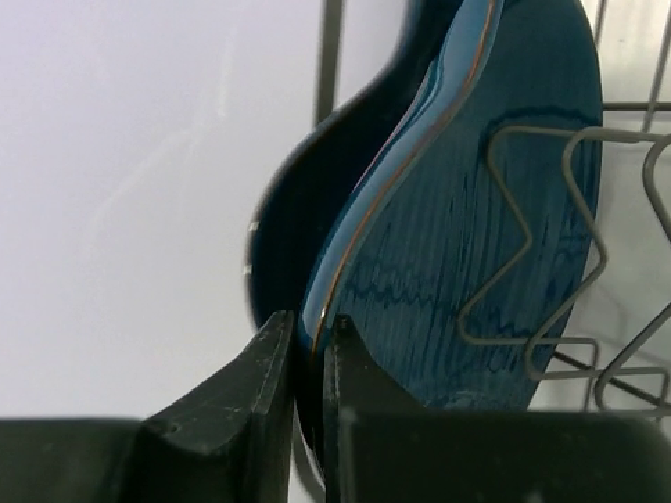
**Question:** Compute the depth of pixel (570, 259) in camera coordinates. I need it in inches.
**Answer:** 8.6 in

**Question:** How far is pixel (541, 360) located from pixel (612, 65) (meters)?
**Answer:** 0.132 m

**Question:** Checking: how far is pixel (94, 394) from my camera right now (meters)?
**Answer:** 0.360 m

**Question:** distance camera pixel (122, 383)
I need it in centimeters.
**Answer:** 36.7 cm

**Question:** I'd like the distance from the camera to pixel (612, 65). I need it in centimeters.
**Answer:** 23.6 cm

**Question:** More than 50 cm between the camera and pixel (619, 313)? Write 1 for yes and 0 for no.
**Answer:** 0

